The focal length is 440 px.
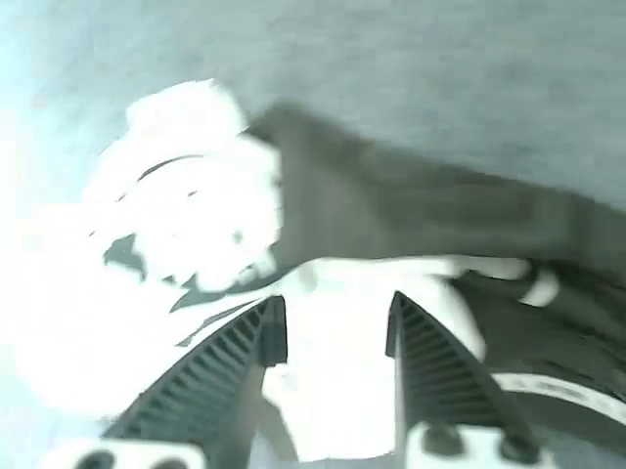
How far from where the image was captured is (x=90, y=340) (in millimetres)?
265

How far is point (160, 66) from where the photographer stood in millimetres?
255

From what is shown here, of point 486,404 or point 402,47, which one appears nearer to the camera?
point 486,404

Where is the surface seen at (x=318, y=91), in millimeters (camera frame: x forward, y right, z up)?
(252, 8, 79)

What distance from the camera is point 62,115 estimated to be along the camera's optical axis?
26.2 centimetres

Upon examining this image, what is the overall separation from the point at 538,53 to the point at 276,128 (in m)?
0.15

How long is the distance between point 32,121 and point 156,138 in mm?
77

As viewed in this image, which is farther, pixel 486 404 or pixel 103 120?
pixel 103 120

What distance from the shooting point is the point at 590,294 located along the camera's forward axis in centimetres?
23.4

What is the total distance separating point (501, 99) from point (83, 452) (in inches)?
9.91

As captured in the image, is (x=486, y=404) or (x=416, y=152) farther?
(x=416, y=152)

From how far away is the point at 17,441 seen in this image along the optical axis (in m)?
0.28

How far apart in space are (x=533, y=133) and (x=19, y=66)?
29.8 centimetres

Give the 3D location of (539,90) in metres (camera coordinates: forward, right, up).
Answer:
(0.245, 0.129, 0.077)

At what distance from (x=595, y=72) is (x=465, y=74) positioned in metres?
0.07

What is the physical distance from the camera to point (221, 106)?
25.4 cm

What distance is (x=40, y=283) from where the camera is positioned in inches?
10.49

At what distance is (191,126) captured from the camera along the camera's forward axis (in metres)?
0.26

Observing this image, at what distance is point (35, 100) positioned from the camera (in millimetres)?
262

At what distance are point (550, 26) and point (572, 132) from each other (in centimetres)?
5.8

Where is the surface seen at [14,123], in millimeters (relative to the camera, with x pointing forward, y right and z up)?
(264, -172, 63)
